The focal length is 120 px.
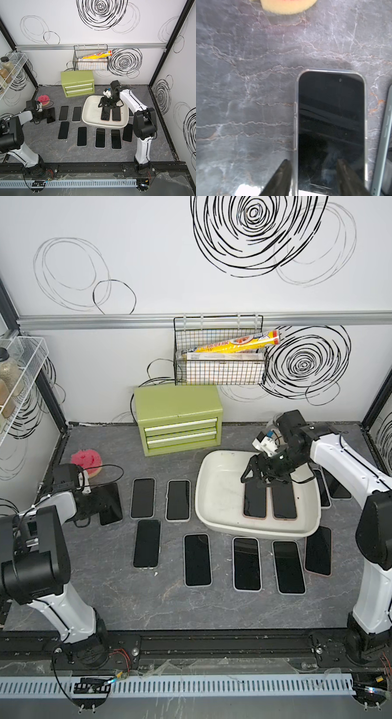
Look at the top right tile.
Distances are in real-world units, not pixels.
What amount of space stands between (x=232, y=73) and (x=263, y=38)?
0.136 feet

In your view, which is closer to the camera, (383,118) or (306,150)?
(306,150)

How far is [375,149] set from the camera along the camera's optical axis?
0.13 m

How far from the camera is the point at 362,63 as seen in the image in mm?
128

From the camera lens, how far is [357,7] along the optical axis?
0.13 metres

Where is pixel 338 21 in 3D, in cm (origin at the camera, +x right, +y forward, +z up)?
(5.2, 12.6, 8.3)

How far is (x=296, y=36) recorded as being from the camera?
120mm

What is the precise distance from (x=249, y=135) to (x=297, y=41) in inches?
3.78

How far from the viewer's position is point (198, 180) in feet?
0.35

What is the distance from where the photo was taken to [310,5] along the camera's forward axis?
119 mm

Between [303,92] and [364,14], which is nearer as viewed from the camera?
[303,92]

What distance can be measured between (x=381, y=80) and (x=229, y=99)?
0.552 feet

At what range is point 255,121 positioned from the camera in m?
0.11

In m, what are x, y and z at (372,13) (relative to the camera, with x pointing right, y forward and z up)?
(0.100, 0.132, 0.102)

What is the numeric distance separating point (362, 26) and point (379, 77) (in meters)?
0.06

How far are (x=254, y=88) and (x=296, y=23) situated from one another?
0.07 meters

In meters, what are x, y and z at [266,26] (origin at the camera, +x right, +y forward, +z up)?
(-0.025, 0.117, 0.064)

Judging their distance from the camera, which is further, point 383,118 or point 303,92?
point 383,118

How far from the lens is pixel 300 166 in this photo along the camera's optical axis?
108 mm

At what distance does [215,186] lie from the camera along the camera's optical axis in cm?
10.9
